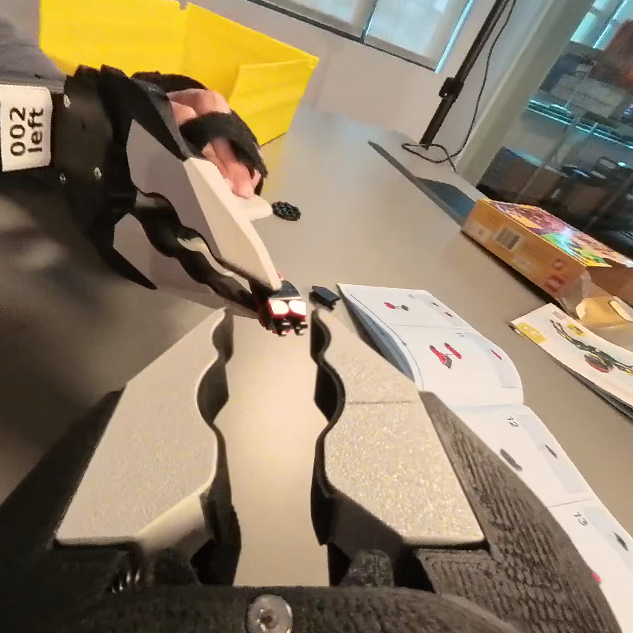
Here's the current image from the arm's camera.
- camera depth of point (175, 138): 6.4 inches
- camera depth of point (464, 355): 11.6 inches
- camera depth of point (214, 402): 4.0 inches
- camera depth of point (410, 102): 132.4 inches
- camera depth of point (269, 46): 23.2 inches
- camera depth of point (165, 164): 6.6 inches
